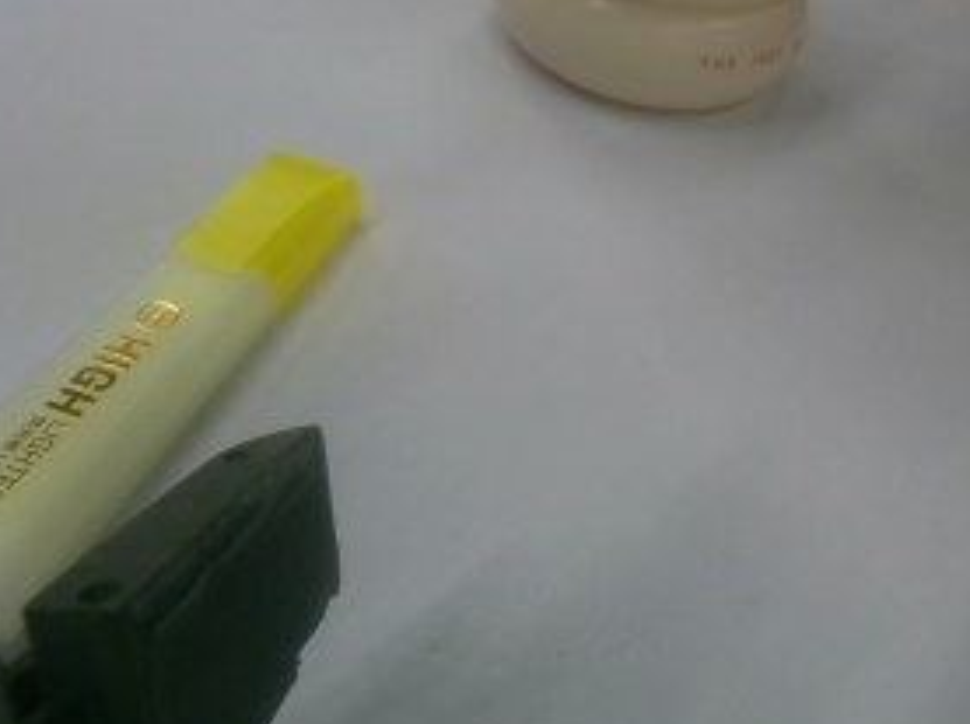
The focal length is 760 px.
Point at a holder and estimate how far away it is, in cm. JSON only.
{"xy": [653, 43], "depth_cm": 21.4}
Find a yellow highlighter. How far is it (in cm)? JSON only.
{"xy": [103, 400], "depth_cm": 12.7}
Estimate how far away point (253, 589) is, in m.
0.073
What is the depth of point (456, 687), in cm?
12.2
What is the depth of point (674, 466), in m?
0.156
